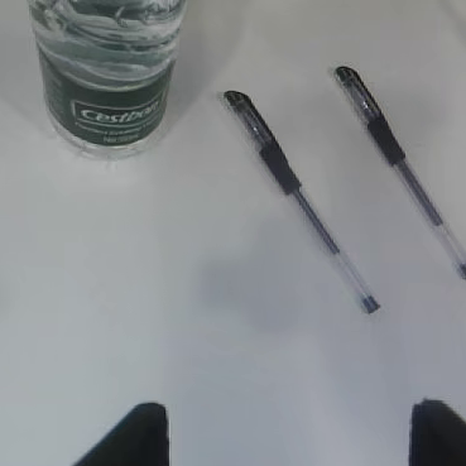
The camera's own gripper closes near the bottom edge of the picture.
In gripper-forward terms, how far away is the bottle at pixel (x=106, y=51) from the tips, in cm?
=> 15.5 centimeters from the fingertips.
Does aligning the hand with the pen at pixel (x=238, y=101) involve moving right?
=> nope
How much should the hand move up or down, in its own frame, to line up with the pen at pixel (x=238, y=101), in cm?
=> The up/down offset of the pen at pixel (x=238, y=101) from the tool axis, in the gripper's own frame, is 4.2 centimeters up.
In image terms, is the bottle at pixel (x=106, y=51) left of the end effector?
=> yep
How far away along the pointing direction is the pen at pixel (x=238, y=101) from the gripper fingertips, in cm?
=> That'd be 26.9 centimeters.
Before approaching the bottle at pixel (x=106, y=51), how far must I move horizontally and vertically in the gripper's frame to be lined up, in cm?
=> The gripper should go 7.0 centimeters to the left and 7.0 centimeters up.
